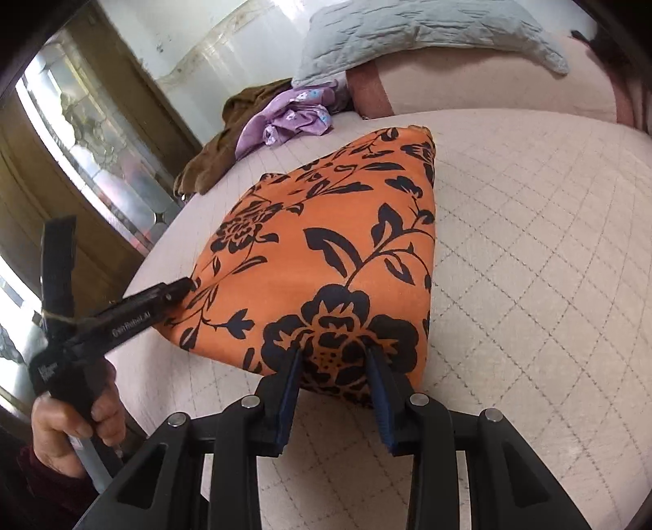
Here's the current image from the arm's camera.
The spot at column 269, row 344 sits 5.4 inches from the camera.
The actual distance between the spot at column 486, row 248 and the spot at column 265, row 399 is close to 7.6 inches.
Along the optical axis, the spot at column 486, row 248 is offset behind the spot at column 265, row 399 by 3.8 inches.
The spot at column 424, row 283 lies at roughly 5.3 inches from the camera.
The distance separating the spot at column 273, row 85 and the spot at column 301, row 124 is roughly 17.6 inches.
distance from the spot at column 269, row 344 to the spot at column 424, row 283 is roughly 3.7 inches
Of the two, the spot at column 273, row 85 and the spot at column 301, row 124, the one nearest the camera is the spot at column 301, row 124.
